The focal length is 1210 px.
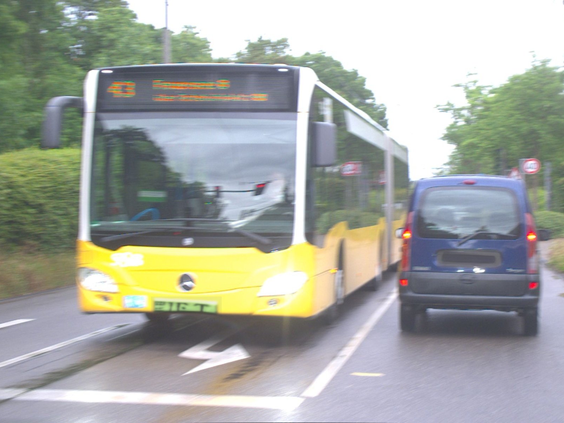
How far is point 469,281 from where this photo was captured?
511 inches

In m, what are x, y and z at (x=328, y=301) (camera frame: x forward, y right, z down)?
(12.97, 0.49, 0.96)

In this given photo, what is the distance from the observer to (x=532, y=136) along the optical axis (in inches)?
2152

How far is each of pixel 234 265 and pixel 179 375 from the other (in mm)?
2306

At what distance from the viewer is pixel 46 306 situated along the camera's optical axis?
56.6 feet

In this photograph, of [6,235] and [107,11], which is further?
[107,11]

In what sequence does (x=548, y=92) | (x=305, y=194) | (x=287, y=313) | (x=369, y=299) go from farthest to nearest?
(x=548, y=92)
(x=369, y=299)
(x=305, y=194)
(x=287, y=313)

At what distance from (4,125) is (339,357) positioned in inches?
1014

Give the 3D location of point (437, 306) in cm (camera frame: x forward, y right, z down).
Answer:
(1341, 173, 104)

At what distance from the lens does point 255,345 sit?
1218cm

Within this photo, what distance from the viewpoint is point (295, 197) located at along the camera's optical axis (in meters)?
13.4

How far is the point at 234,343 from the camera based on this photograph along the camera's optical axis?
41.0ft

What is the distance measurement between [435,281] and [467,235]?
1.96 ft

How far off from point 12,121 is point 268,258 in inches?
937

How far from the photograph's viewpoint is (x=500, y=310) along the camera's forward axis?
13323mm

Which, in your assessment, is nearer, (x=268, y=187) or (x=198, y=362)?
(x=198, y=362)

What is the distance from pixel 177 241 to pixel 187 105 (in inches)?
55.5

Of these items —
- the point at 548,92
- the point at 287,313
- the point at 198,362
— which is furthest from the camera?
the point at 548,92

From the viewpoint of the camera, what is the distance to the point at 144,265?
41.0 feet

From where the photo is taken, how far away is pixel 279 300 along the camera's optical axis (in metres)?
12.3

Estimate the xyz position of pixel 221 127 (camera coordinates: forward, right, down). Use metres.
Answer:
(12.83, -0.64, -0.89)

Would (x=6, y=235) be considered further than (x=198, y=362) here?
Yes

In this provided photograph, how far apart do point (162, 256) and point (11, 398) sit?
392 centimetres
